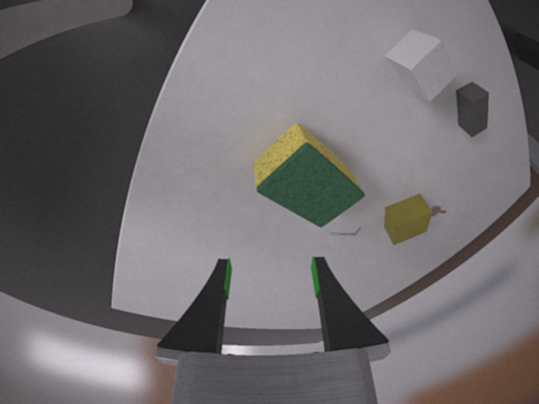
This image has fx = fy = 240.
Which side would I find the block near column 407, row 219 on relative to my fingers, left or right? right
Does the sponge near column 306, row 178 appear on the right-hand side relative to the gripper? yes
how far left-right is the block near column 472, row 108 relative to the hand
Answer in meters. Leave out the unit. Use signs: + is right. +0.209
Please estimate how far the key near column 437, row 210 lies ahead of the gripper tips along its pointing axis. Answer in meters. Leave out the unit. 0.169
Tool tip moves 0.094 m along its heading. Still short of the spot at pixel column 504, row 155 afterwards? yes
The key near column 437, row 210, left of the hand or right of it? right
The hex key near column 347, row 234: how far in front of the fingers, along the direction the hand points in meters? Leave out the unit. 0.153
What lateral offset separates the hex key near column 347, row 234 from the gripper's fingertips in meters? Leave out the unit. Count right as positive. +0.115
